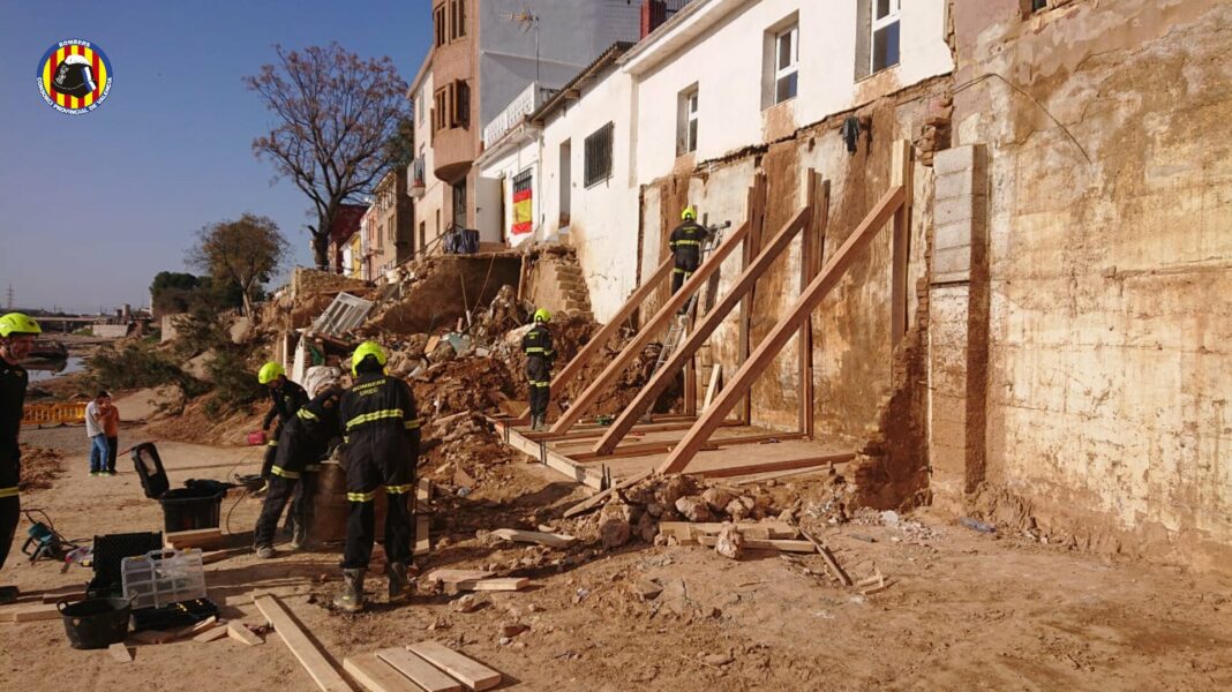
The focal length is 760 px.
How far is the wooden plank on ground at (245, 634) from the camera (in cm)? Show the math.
Endpoints: (228, 621), (261, 644)
Real size ≈ 24.3 cm
Size in pixels = sqrt((261 - 228)^2 + (644 - 621)^2) = 40 px
Depth = focal length * real size / size in pixels = 760 * 24.3 / 40 = 461.7 cm
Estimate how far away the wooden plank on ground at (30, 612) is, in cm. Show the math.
Endpoints: (0, 617), (59, 611)
Real size ≈ 38.5 cm
Size in pixels = sqrt((59 - 0)^2 + (617 - 611)^2) = 59 px
Depth = focal length * real size / size in pixels = 760 * 38.5 / 59 = 495.9 cm
